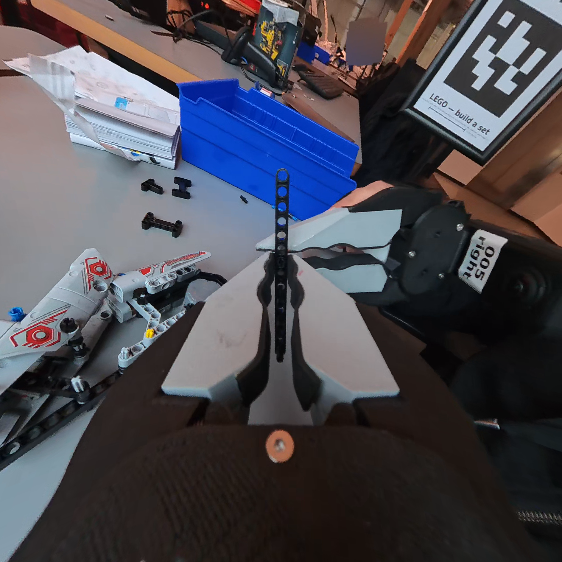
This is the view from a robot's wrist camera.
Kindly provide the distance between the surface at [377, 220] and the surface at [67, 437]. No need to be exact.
Roughly 24 cm.
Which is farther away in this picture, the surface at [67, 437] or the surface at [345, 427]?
The surface at [67, 437].
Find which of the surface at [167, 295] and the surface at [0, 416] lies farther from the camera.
The surface at [167, 295].
